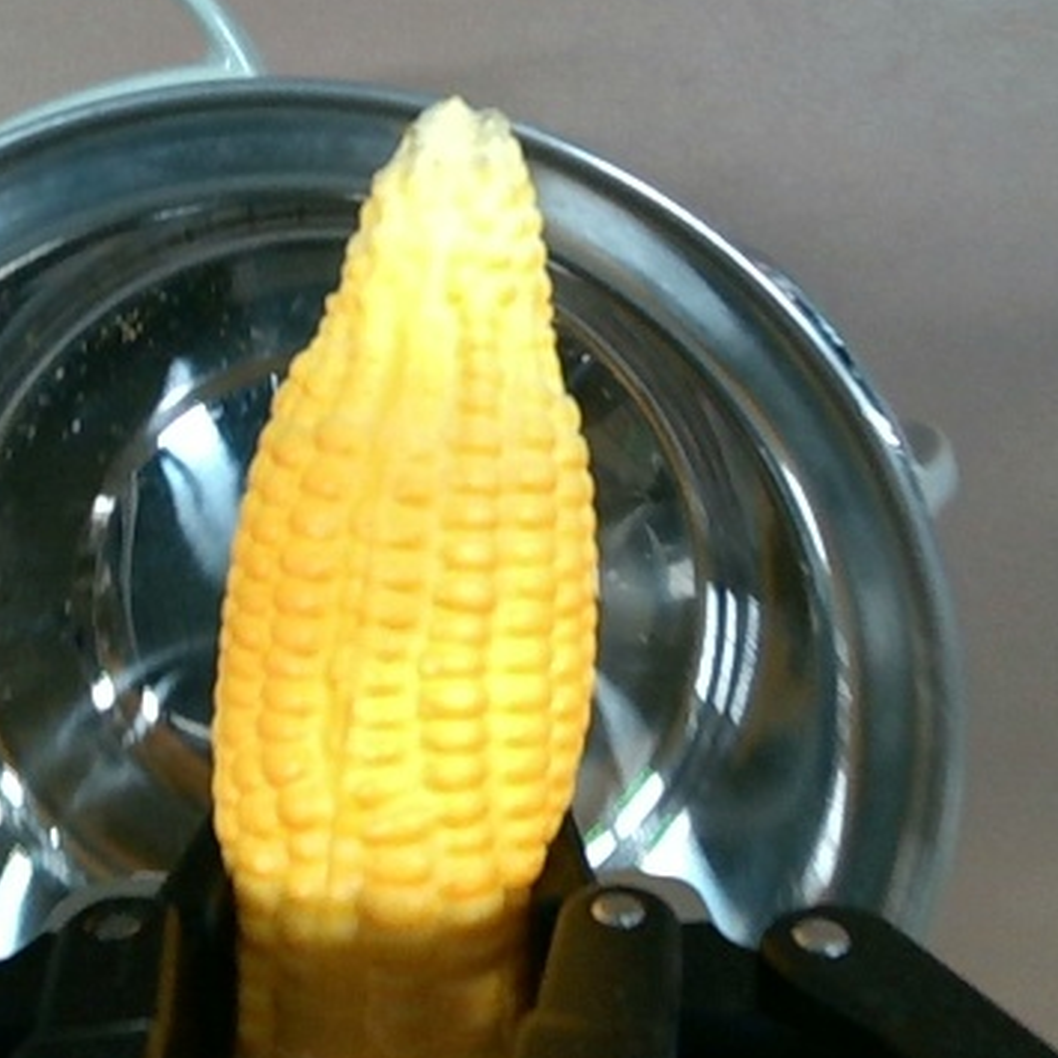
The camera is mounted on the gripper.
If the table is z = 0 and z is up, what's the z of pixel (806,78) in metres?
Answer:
0.000 m
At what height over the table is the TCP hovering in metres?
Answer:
0.167 m
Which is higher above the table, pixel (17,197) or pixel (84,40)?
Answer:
pixel (17,197)
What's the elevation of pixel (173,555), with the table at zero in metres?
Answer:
0.024 m
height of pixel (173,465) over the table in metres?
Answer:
0.026 m
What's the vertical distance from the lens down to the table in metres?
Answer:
0.323 m
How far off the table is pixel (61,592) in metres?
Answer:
0.040 m
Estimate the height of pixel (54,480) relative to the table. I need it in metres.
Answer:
0.048 m
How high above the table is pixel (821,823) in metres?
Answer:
0.118 m
